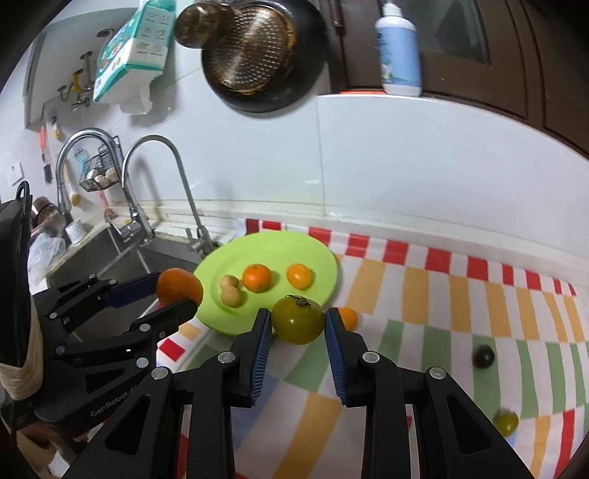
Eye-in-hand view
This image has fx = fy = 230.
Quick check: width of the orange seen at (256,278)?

4 centimetres

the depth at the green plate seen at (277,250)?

38 centimetres

